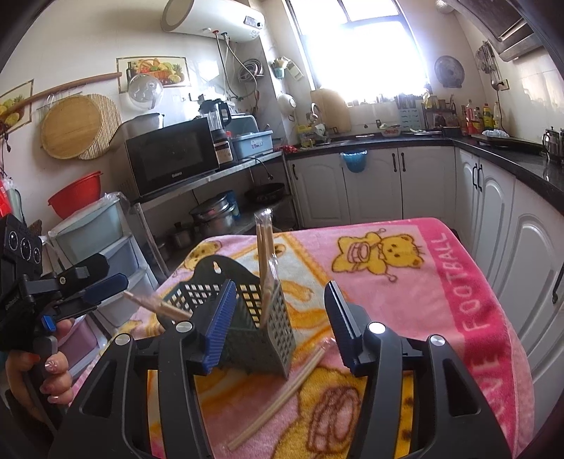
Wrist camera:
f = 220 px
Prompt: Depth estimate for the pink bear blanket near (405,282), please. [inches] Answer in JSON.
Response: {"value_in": 13.5}

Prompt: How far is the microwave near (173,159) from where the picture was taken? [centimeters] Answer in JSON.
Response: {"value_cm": 80.3}

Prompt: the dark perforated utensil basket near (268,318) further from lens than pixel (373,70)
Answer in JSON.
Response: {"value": false}

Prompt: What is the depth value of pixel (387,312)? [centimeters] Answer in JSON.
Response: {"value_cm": 30.0}

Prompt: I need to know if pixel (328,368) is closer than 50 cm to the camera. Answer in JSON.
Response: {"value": true}

